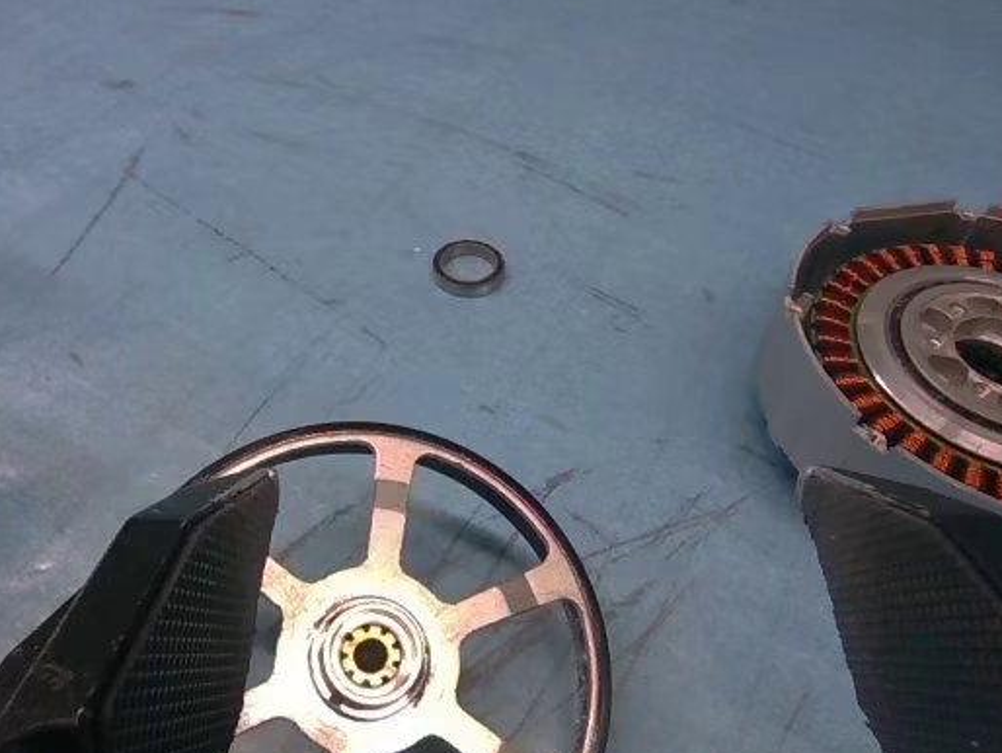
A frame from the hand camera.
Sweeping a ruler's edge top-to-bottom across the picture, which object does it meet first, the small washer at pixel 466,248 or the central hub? the small washer
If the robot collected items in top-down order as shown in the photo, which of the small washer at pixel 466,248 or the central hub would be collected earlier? the small washer
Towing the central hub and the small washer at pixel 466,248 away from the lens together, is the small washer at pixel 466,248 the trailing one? no
